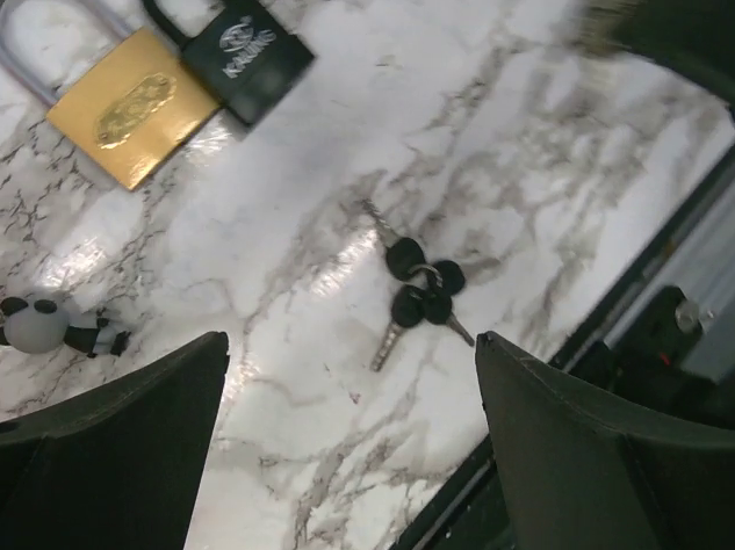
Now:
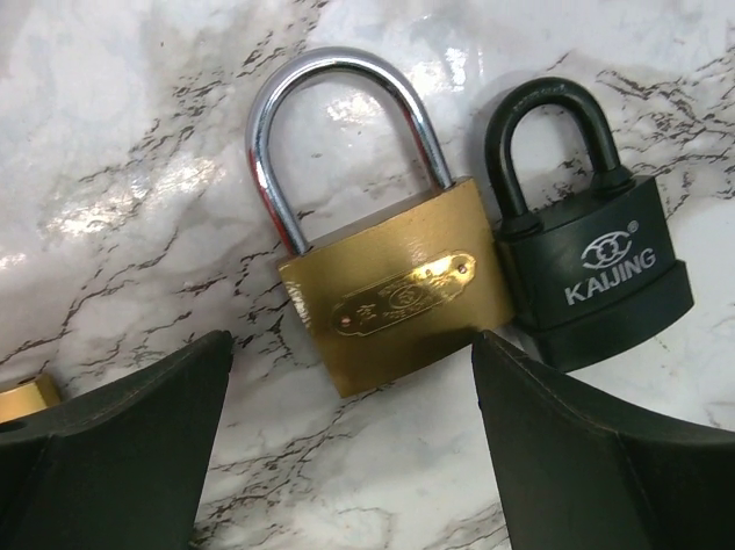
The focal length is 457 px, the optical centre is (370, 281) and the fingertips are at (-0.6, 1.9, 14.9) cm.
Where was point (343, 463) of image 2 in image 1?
[169, 252]
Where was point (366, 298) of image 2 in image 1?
[109, 117]
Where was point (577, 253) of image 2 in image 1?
[217, 45]
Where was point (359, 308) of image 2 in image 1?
[108, 125]
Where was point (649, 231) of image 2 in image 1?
[262, 19]
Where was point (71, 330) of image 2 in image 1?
out of view
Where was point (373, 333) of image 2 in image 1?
[126, 140]
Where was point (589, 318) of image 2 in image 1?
[248, 81]
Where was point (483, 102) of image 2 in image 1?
out of view
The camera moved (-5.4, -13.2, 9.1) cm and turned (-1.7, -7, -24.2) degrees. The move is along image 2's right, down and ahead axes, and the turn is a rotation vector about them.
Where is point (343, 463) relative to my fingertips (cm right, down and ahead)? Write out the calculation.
Match in image 1: (169, 252)
Lens distortion: small
With the camera's turn undone = (169, 252) rotated by (1.7, 7, 24.2) degrees = (261, 175)
Shift in y = 175 - 463 = -288 px
Pixels from centre = 175 - 281 = -106 px
Depth = (focal length × move down - pixels from centre × move ahead) / shift = (457 × (-13.2) - (-106) × 9.1) / (-288) = (-6032.4 - (-964.6)) / (-288) = -5067.8 / (-288) = 17.6 cm
Right of the camera = (x - centre x) × depth / focal length = (343 - 370) × 17.6 / 457 = -1.0 cm
Down from the camera = (y - centre y) × depth / focal length = (463 - 281) × 17.6 / 457 = 7.0 cm
From the fingertips = (right, down, depth) - fingertips = (-1.0, 7.0, 17.6) - (-0.6, 1.9, 14.9) = (-0.4, 5.1, 2.7) cm
Between the fingers? no
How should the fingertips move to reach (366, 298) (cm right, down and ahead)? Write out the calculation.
Match in image 1: (109, 117)
Lens distortion: small
With the camera's turn undone = (109, 117) rotated by (1.7, 7, 24.2) degrees = (261, 32)
Shift in y = 32 - 298 = -266 px
Pixels from centre = 32 - 281 = -249 px
Depth = (focal length × move down - pixels from centre × move ahead) / shift = (457 × (-13.2) - (-249) × 9.1) / (-266) = (-6032.4 - (-2265.9)) / (-266) = -3766.5 / (-266) = 14.2 cm
Right of the camera = (x - centre x) × depth / focal length = (366 - 370) × 14.2 / 457 = -0.1 cm
Down from the camera = (y - centre y) × depth / focal length = (298 - 281) × 14.2 / 457 = 0.5 cm
From the fingertips = (right, down, depth) - fingertips = (-0.1, 0.5, 14.2) - (-0.6, 1.9, 14.9) = (0.5, -1.4, -0.7) cm
Between the fingers? maybe
